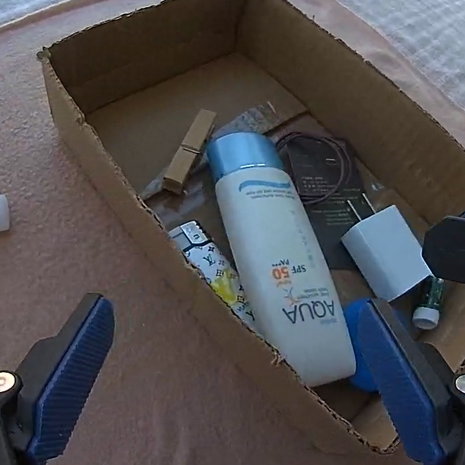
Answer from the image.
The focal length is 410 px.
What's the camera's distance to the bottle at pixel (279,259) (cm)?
About 18.4cm.
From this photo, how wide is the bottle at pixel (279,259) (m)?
About 0.042m.
